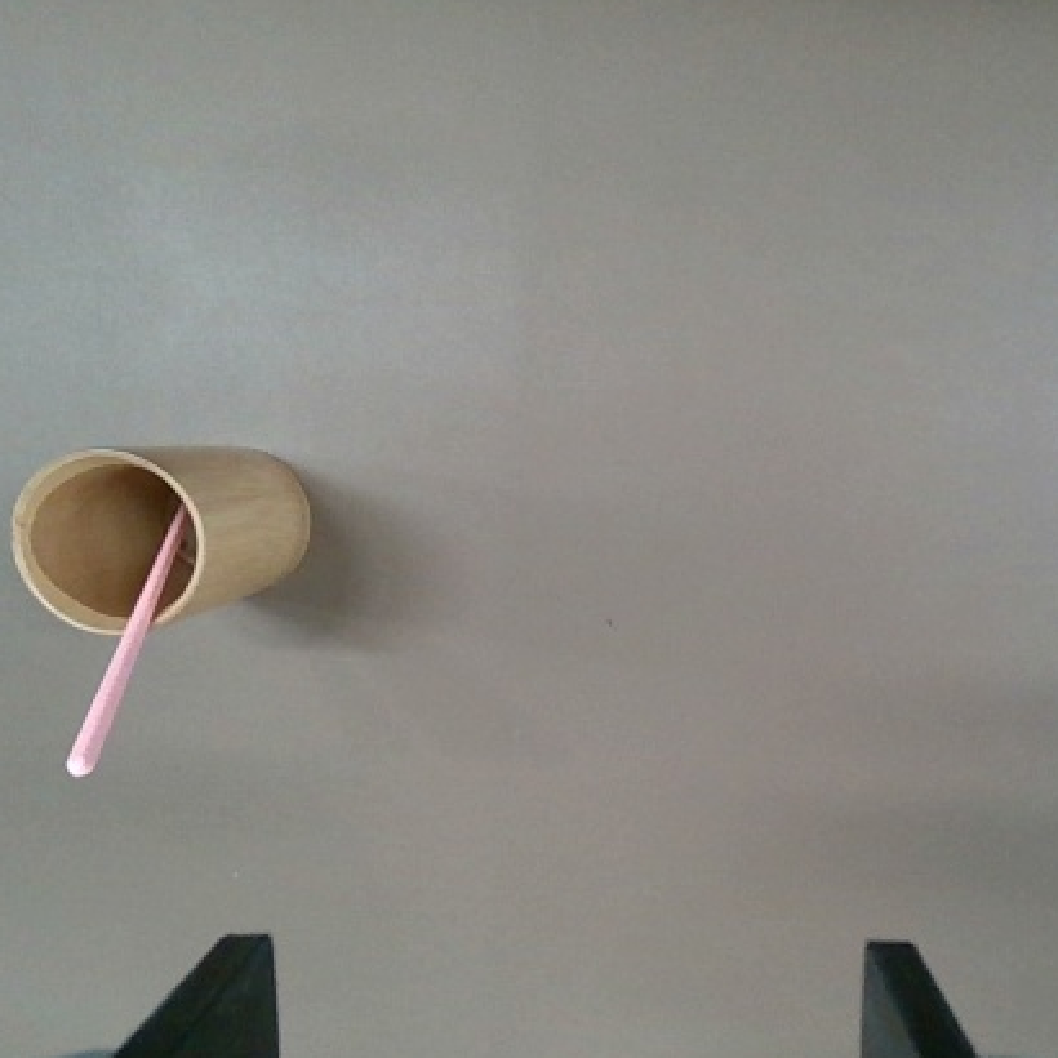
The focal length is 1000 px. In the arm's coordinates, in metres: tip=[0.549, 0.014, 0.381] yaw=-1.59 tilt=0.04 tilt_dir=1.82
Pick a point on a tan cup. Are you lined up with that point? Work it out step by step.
Tan cup: at (91, 517)
Going straight down, the gripper lands at: (648, 620)
Gap right in the picture: about -0.258 m
Gap up in the picture: about 0.062 m
Picture right, in the arm's axes = (cos(yaw), sin(yaw)) = (cos(-1.59), sin(-1.59)) = (-0.019, -1.000)
Picture up, in the arm's axes = (-sin(yaw), cos(yaw)) = (1.000, -0.019)
Move = gap right * picture right + gap up * picture up = -0.258 * (-0.019, -1.000) + 0.062 * (1.000, -0.019) = (0.067, 0.257) m
New position = tip + move = (0.549, 0.014) + (0.067, 0.257) = (0.616, 0.271) m
Distance to move = sqrt(0.067^2 + 0.257^2) = 0.266 m
Lined up (within 0.02 m)? 0.266 >= 0.02, so no
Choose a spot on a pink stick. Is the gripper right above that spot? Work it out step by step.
Pink stick: at (99, 723)
Going straight down, the gripper lands at: (648, 620)
Gap right in the picture: about -0.197 m
Gap up in the picture: about -0.010 m
Picture right, in the arm's axes = (cos(yaw), sin(yaw)) = (cos(-1.59), sin(-1.59)) = (-0.019, -1.000)
Picture up, in the arm's axes = (-sin(yaw), cos(yaw)) = (1.000, -0.019)
Move = gap right * picture right + gap up * picture up = -0.197 * (-0.019, -1.000) + (-0.010) * (1.000, -0.019) = (-0.006, 0.197) m
New position = tip + move = (0.549, 0.014) + (-0.006, 0.197) = (0.543, 0.211) m
Distance to move = sqrt((-0.006)^2 + 0.197^2) = 0.197 m
Lined up (within 0.02 m)? 0.197 >= 0.02, so no
